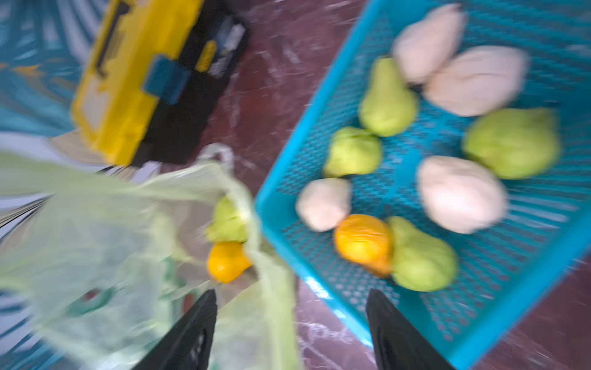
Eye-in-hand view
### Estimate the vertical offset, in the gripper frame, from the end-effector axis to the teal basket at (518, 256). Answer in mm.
Down 61 millimetres.

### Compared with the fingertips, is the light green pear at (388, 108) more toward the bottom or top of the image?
Top.

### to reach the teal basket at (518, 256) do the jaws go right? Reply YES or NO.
YES.

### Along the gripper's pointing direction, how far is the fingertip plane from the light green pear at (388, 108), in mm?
208 millimetres.

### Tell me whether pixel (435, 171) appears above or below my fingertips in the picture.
Above.

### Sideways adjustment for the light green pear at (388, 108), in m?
Right 0.121 metres.

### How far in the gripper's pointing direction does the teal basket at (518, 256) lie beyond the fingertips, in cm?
8.8 centimetres.

